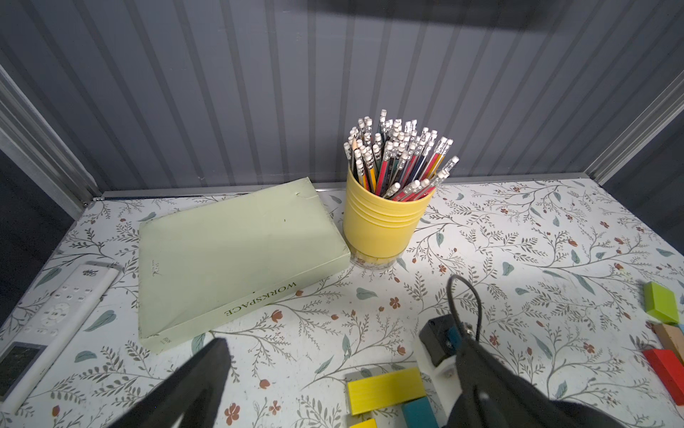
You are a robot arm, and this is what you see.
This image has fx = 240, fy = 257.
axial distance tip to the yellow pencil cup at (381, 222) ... 0.20 metres
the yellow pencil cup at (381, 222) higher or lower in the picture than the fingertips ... Higher
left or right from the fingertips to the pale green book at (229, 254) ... Left
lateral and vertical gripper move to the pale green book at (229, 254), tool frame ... 0.16 metres left; 0.12 metres down
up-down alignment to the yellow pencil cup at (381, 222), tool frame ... 0.06 metres down
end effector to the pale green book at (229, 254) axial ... 0.22 metres
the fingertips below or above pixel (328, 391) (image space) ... Above
